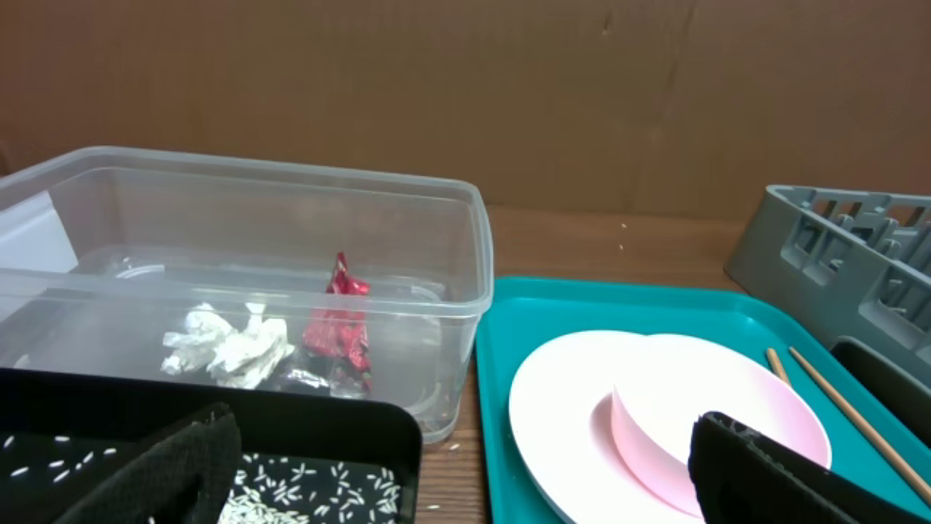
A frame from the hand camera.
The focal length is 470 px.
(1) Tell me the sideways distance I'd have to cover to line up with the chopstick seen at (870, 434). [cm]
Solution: right 28.7
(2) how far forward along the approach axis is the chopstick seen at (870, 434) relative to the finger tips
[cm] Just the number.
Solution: 17.5
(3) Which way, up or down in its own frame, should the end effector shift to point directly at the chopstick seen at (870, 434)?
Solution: down
